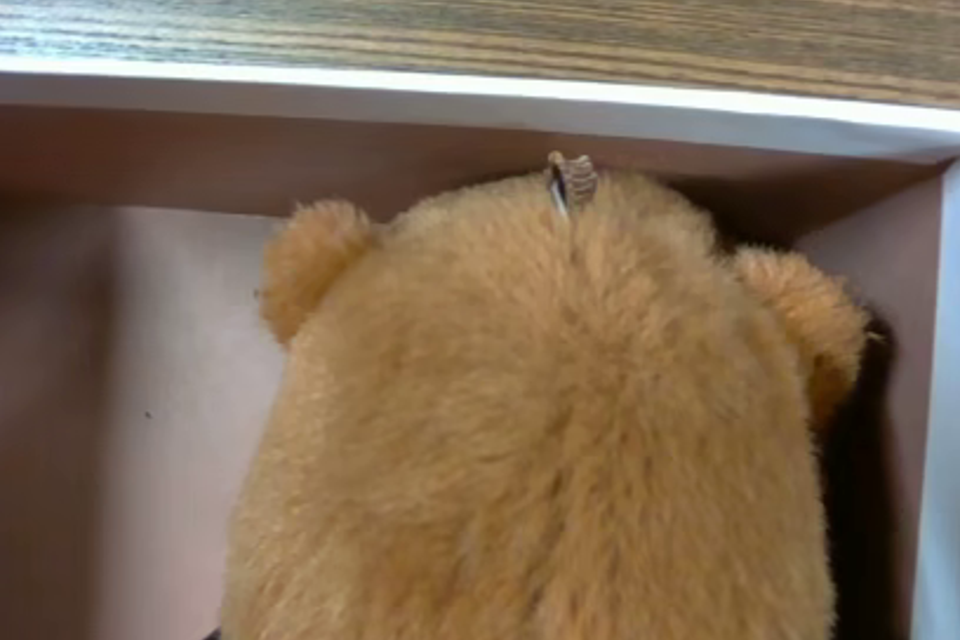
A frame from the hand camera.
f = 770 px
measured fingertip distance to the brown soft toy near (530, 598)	1.3 in
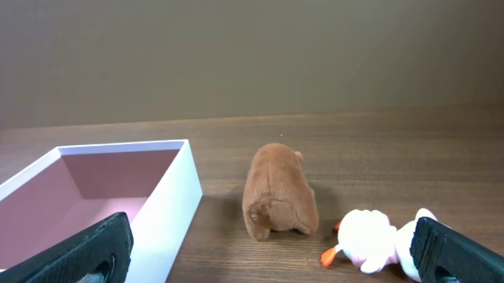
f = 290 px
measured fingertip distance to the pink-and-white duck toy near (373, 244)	8.1 in
